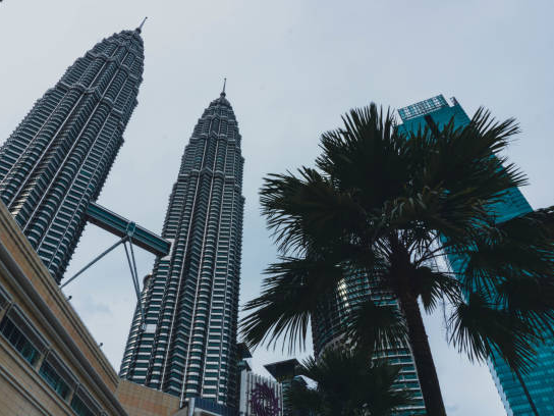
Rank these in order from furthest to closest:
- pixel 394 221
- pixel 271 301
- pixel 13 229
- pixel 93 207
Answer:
pixel 93 207, pixel 13 229, pixel 271 301, pixel 394 221

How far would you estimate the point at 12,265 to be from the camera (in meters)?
9.62

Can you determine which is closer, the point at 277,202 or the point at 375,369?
the point at 277,202

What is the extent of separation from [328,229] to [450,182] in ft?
6.51

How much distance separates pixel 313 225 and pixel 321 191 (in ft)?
2.33

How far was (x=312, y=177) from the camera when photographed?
543cm

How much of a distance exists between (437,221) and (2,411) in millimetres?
11603

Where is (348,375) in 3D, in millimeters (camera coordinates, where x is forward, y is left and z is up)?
(11689, -2329, -5437)

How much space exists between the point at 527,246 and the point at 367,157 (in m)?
2.50

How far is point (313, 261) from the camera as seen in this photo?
5837 mm

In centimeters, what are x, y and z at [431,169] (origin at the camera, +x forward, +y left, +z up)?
(510, -218, 54)

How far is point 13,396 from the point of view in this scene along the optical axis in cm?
983

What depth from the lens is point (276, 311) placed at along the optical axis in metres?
5.58

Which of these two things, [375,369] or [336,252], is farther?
[375,369]

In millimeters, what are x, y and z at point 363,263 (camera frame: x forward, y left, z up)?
(5712, -1363, -880)

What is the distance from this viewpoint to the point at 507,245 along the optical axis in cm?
511

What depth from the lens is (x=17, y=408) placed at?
9.96m

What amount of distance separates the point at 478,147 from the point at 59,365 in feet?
46.2

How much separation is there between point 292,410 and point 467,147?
1248cm

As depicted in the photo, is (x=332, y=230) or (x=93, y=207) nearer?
(x=332, y=230)

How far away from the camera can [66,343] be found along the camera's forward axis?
1245cm

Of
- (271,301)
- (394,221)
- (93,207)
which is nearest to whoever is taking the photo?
(394,221)

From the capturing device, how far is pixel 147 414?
125ft
